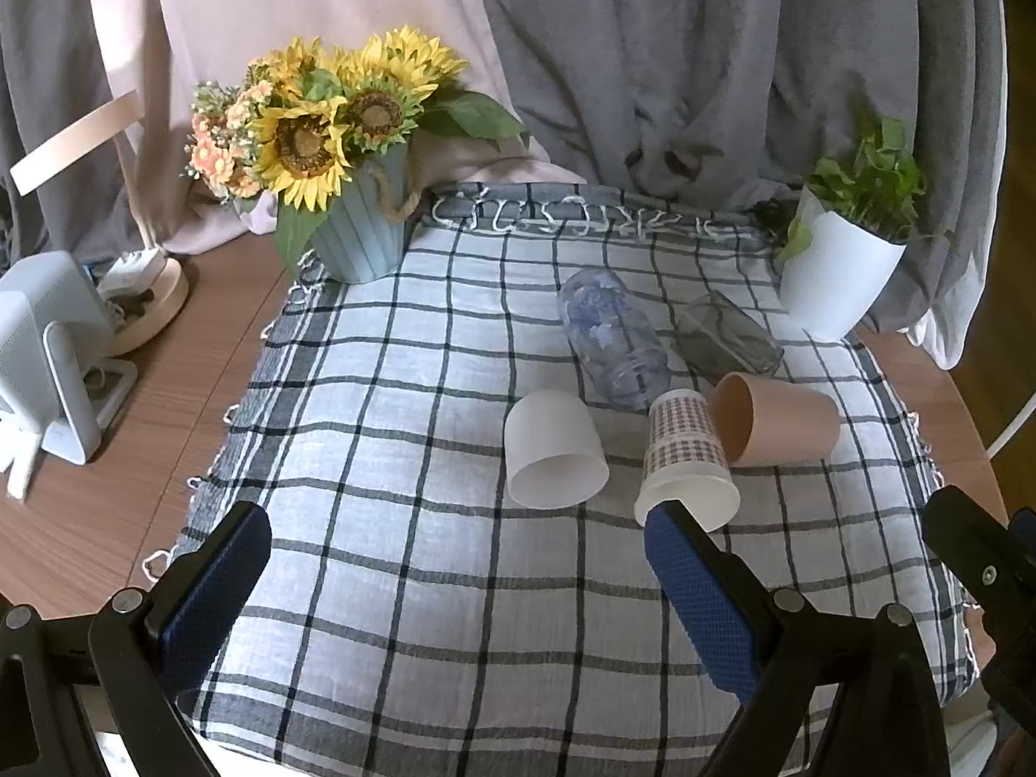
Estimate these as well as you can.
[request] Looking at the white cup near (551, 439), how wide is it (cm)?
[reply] The true width of the white cup near (551, 439) is 6.3 centimeters.
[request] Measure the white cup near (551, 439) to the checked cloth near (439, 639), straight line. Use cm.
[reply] The Euclidean distance from the white cup near (551, 439) to the checked cloth near (439, 639) measures 15.0 centimeters.
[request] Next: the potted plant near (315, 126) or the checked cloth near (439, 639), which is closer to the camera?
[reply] Checking the potted plant near (315, 126) against the checked cloth near (439, 639), the one with less depth is the checked cloth.
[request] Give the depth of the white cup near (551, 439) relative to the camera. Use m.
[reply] Along the camera's viewing axis, the white cup near (551, 439) is 0.283 meters out.
